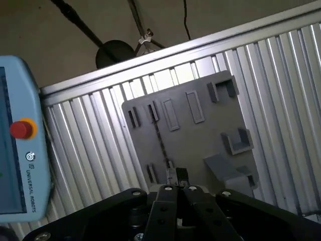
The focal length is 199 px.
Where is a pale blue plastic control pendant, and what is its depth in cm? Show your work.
Pixel: (20, 90)
Edges: (25, 64), (25, 221)
Apparent span = 221 - 64 = 157 px
True span: about 28.1 cm
Depth = focal length * true span / apparent span = 199 * 28.1 / 157 = 35.6 cm
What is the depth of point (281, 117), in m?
0.36
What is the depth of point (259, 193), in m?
0.38
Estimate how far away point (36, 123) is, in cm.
33.4
